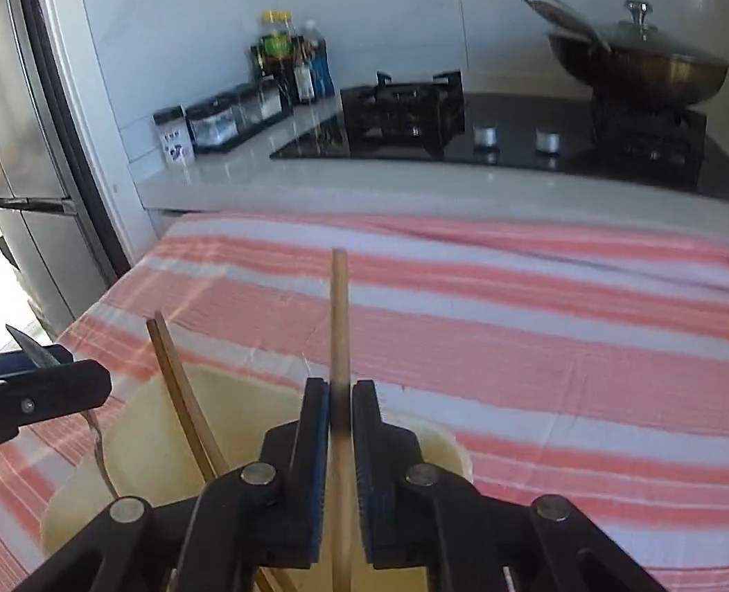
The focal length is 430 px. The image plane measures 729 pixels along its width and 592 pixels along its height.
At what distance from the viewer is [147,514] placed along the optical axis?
0.066 meters

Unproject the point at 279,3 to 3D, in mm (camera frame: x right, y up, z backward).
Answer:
(-208, 755, -897)

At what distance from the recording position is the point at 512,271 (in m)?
0.409

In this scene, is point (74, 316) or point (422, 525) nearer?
point (422, 525)

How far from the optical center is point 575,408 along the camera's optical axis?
0.923 ft

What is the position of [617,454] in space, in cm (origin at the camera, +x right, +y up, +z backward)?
(17.7, -11.1, -24.4)

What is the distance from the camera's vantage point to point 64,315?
1182 millimetres

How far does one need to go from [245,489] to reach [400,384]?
10.27 inches

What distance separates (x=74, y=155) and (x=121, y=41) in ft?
0.720

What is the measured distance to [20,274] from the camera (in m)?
1.316

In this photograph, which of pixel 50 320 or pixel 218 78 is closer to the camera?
pixel 218 78

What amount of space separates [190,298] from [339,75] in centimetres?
78.3

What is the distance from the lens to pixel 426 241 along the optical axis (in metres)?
0.452

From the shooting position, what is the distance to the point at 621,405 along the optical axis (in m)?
0.273

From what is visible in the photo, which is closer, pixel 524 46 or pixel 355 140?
pixel 355 140

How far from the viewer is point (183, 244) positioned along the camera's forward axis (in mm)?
570

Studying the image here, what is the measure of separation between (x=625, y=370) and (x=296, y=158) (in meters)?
0.530

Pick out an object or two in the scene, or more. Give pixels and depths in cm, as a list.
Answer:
- single chopstick [340, 325]: 14.6 cm
